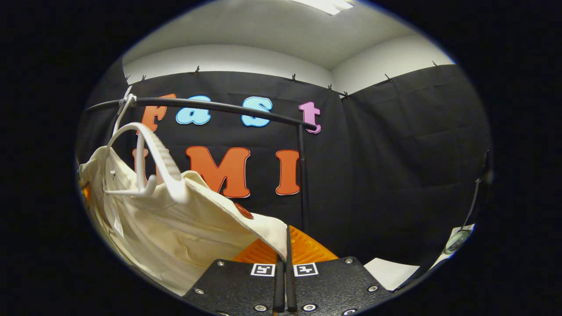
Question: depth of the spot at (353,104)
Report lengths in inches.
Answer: 48.2 inches

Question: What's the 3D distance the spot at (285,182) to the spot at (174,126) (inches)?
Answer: 33.7 inches

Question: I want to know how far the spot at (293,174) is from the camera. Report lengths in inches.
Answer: 36.8 inches

